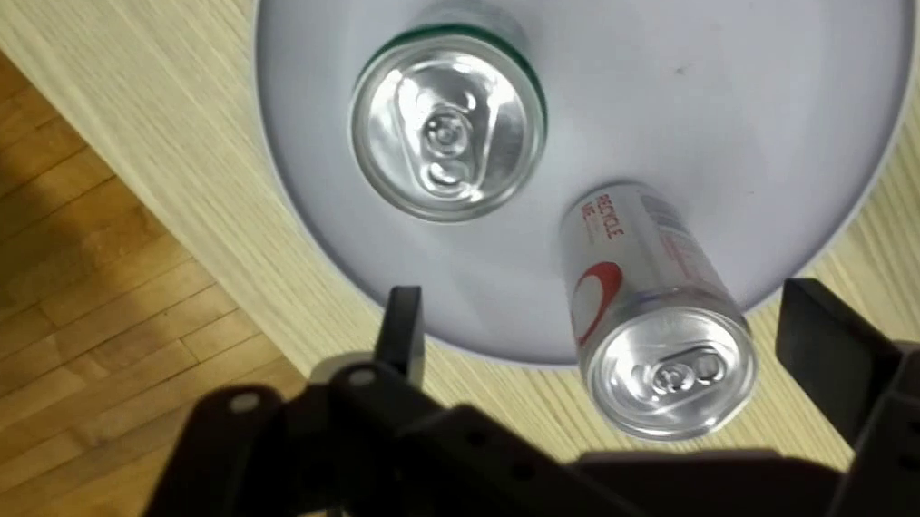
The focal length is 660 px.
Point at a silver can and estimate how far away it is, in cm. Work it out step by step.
Position in the image: (658, 321)
Edge pixels: (573, 334), (726, 290)
Apparent span = √((726 - 573)² + (334 - 290)²) = 159 px
Actual span ≈ 5.2 cm
Depth = focal length · actual span / apparent span = 660 · 5.2 / 159 = 21.6 cm
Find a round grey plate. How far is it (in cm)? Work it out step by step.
Position in the image: (719, 24)
Edge pixels: (266, 140), (892, 140)
Apparent span = 892 - 266 = 626 px
Actual span ≈ 26.2 cm
Depth = focal length · actual span / apparent span = 660 · 26.2 / 626 = 27.6 cm
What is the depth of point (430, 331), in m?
0.315
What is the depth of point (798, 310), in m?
0.150
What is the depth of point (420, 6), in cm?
26.8
